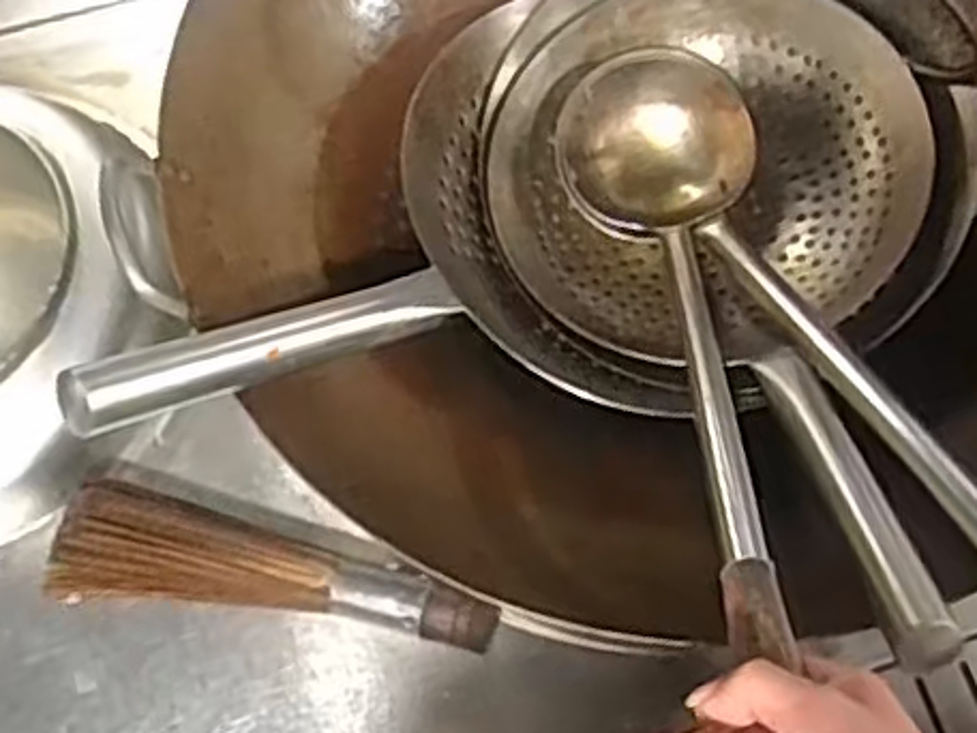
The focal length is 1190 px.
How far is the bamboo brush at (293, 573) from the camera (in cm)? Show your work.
Edge pixels: (50, 556), (500, 616)
Actual span across the view ≈ 28.4 cm
Span in the image = √((500 - 50)² + (616 - 556)²) = 454 px
Depth = focal length · actual span / span in the image = 1190 · 28.4 / 454 = 74.4 cm
